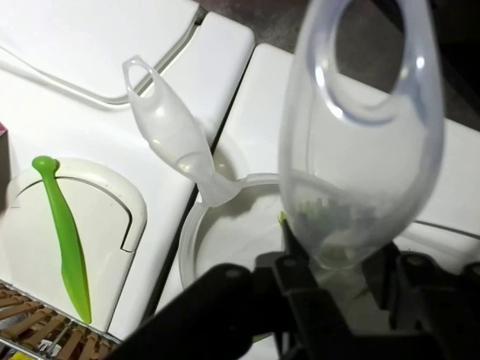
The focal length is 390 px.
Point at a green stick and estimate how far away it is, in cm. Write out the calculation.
Location: (69, 245)
Endpoints: (43, 155), (87, 323)
Apparent size = √((87 - 43)² + (323 - 155)²) = 174 px
Actual size ≈ 17.5 cm
Depth = focal length · actual size / apparent size = 390 · 17.5 / 174 = 39.2 cm
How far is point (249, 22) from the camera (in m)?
1.194
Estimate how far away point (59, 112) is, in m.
0.362
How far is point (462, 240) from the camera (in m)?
0.418
